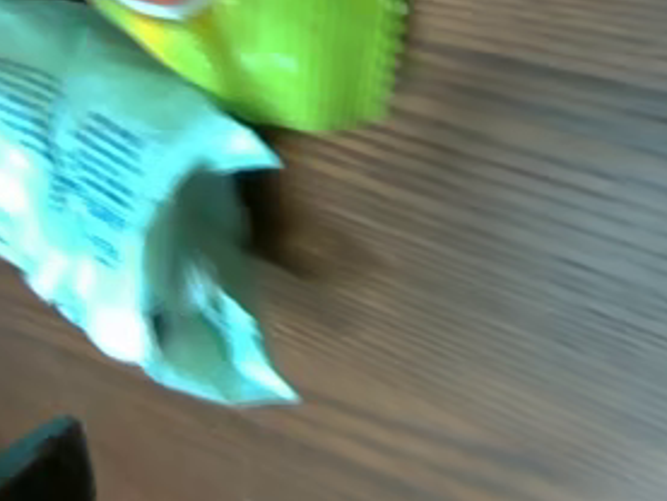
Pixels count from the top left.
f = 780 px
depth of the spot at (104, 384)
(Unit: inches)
10.8
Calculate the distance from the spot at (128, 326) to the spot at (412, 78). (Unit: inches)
2.7
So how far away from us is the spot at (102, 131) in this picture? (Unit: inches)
5.5
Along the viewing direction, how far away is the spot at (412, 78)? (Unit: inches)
5.3
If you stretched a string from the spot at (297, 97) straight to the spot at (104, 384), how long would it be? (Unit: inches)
7.0
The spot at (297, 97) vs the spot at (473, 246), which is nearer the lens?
spot at (297, 97)
